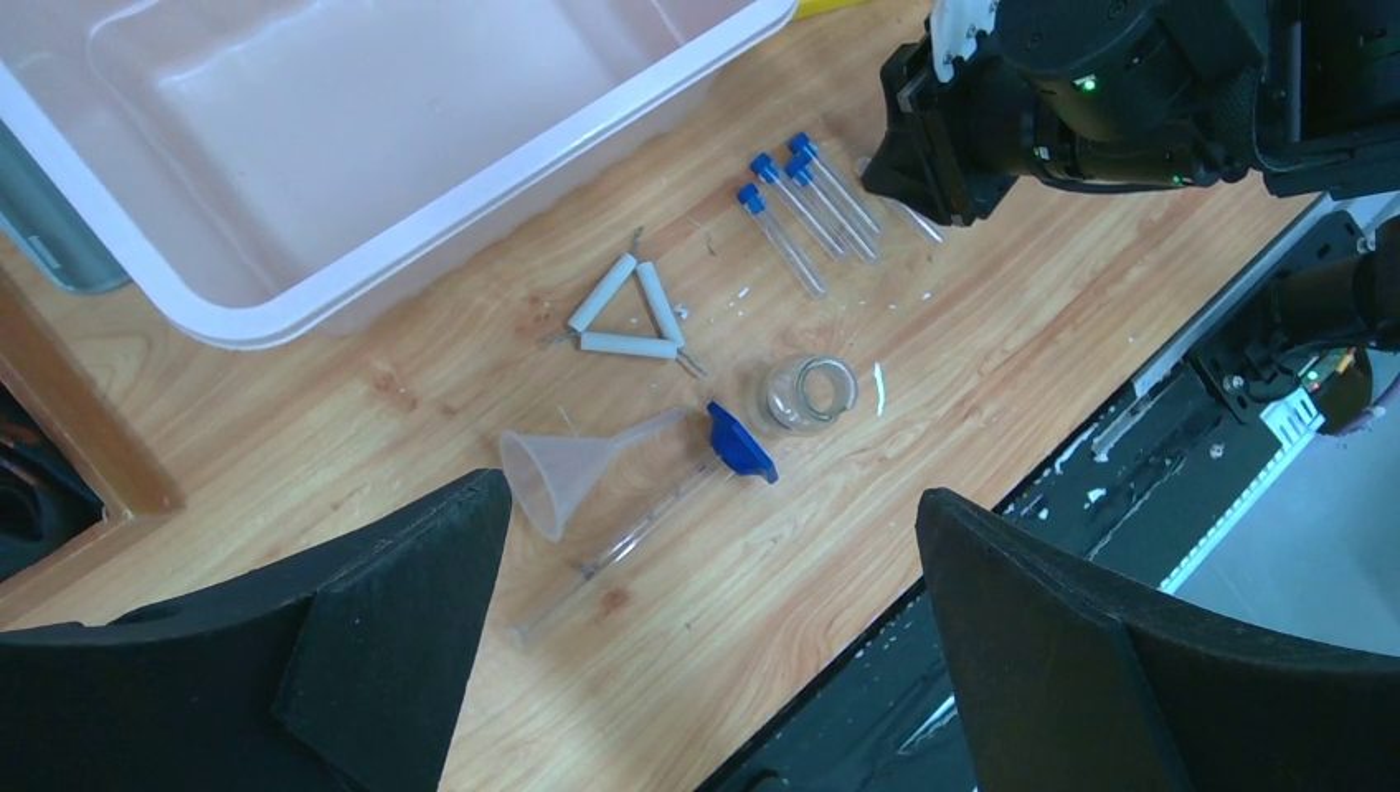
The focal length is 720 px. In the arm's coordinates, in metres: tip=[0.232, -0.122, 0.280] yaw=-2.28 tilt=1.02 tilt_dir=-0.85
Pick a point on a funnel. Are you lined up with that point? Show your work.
Funnel: pixel (557, 466)
Where the gripper would land if lowered vertically: (611, 493)
Offset right in the picture: about -0.031 m
Offset up in the picture: about 0.014 m
Picture right, in the arm's axes = (cos(yaw), sin(yaw)) = (cos(-2.28), sin(-2.28)) = (-0.651, -0.759)
Picture up, in the arm's axes = (-sin(yaw), cos(yaw)) = (0.759, -0.651)
Move = offset right * picture right + offset up * picture up = -0.031 * (-0.651, -0.759) + 0.014 * (0.759, -0.651) = (0.031, 0.014) m
New position = tip + move = (0.232, -0.122) + (0.031, 0.014) = (0.263, -0.108) m
Length of the move = sqrt(0.031^2 + 0.014^2) = 0.034 m
Lined up (within 0.02 m)? 0.034 >= 0.02, so no
